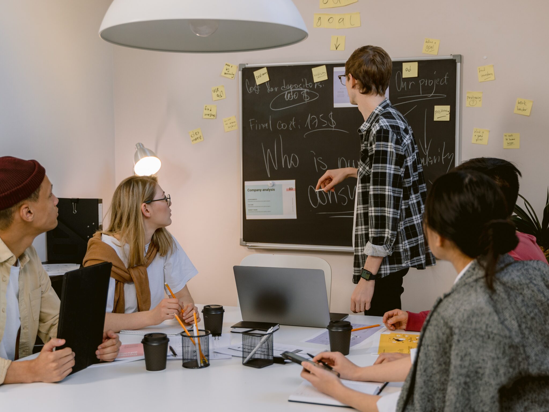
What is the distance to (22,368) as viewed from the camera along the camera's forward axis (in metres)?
1.34

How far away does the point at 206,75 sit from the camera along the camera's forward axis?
3.41 meters

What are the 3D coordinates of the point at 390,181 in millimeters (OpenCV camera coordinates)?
(433, -93, 1989)

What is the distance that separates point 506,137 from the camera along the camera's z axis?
2.82 m

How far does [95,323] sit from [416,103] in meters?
2.17

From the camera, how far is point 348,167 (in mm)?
3083

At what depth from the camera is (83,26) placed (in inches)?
130

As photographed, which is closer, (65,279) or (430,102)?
(65,279)

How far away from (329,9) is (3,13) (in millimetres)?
1730

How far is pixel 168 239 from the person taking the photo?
2257 millimetres

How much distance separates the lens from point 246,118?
331 centimetres

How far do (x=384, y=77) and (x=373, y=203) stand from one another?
1.66 ft

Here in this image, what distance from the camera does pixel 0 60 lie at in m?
2.71

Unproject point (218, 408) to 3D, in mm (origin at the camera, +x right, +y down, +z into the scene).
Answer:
(-120, 434, 1160)

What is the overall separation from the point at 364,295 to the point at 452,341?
44.2 inches

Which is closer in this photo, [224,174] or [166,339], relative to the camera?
[166,339]

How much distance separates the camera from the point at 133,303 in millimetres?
2055

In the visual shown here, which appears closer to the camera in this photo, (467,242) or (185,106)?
(467,242)

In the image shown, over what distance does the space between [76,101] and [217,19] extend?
216 cm

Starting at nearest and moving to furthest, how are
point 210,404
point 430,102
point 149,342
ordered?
point 210,404, point 149,342, point 430,102

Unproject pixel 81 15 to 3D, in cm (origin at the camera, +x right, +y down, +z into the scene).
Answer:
(-117, -115, 329)

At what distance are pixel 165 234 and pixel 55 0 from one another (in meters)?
1.72

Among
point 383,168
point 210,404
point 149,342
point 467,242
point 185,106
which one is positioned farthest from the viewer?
point 185,106
